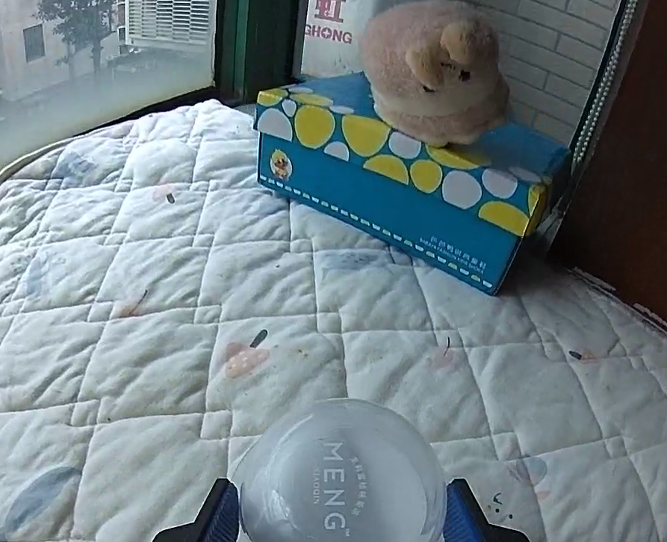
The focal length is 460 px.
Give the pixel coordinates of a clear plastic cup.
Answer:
[342, 522]

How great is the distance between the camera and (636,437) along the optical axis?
230 mm

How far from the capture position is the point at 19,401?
212mm

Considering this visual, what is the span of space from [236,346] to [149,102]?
428 mm

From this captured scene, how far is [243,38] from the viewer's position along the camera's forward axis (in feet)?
1.832

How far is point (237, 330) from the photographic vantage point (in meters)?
0.267

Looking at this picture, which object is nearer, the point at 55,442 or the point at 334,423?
the point at 334,423

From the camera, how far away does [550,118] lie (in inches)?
37.05

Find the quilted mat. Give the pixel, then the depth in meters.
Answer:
[77, 313], 0.268 meters

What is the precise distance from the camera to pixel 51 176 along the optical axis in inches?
15.17

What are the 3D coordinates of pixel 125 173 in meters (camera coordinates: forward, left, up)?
(0.404, 0.195, 0.102)

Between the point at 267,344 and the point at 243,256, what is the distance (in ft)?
0.275

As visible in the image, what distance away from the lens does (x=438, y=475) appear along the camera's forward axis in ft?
0.408

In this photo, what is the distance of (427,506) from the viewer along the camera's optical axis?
11.7 cm

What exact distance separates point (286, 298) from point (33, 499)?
19.2 cm

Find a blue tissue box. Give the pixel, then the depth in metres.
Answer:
(398, 179), 0.306 metres

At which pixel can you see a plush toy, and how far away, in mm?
(435, 66), 217 mm

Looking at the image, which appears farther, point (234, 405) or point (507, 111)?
point (507, 111)

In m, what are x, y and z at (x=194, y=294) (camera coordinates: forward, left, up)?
(0.288, 0.089, -0.013)

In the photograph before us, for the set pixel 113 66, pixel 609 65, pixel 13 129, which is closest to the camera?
pixel 609 65

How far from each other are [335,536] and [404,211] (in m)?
0.244
